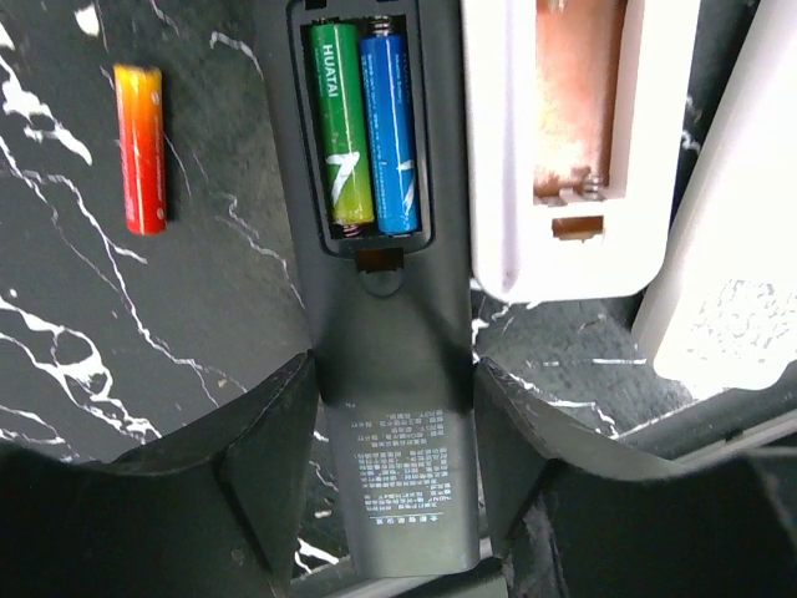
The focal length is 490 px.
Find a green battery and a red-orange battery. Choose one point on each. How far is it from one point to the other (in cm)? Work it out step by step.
Green battery: at (336, 52), depth ≈ 10.1 cm
Red-orange battery: at (140, 87), depth ≈ 11.9 cm
Gap in the image plane ≈ 5.1 cm
Depth gap = 11.9 − 10.1 = 1.8 cm
Straight-line distance = √(gap in the image plane² + depth gap²) = √(5.1² + 1.8²) = 5.4 cm
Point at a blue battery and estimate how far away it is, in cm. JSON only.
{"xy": [382, 50], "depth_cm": 10.1}
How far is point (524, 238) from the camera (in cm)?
12.0
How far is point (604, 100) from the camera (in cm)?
10.9
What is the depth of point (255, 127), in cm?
13.0
